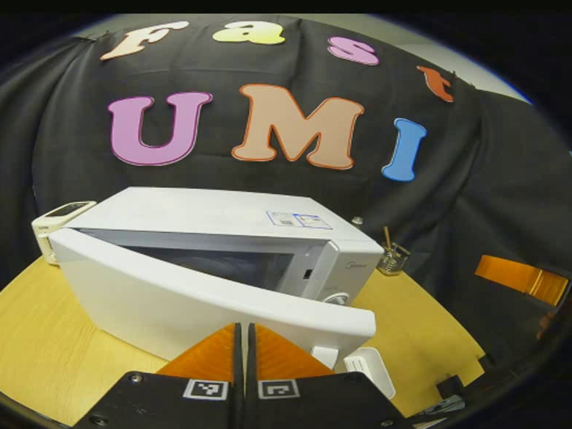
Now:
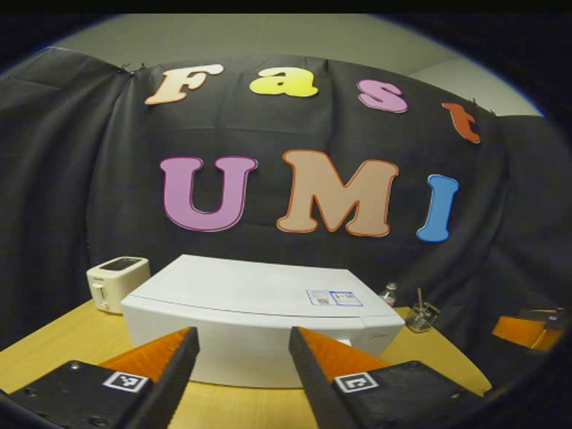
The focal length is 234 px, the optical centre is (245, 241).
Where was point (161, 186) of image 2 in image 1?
[109, 127]
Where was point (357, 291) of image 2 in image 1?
[324, 216]
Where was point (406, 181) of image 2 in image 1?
[371, 121]
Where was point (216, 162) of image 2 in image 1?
[168, 98]
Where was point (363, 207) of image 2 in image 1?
[325, 139]
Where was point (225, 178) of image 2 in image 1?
[177, 112]
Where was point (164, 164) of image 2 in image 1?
[112, 106]
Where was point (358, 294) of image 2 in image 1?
[326, 218]
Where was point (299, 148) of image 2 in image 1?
[259, 83]
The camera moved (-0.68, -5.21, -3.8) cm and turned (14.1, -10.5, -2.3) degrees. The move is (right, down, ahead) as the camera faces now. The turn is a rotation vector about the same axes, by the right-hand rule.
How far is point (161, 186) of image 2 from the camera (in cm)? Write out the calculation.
In image 1: (109, 127)
Lens distortion: too large to triangulate
Depth by eye ≈ 72.4 cm
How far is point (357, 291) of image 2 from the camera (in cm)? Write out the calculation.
In image 1: (324, 216)
Lens distortion: too large to triangulate
Depth by eye ≈ 36.3 cm
